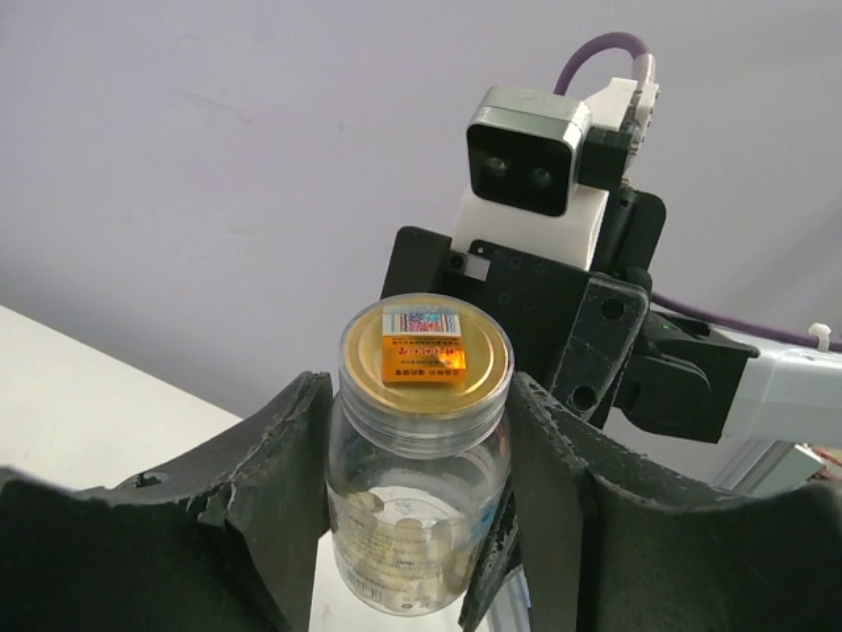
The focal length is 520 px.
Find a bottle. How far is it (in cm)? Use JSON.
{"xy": [419, 431], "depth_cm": 10.5}
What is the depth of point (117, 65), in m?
0.507
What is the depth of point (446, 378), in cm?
10.9
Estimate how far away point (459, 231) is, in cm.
21.8
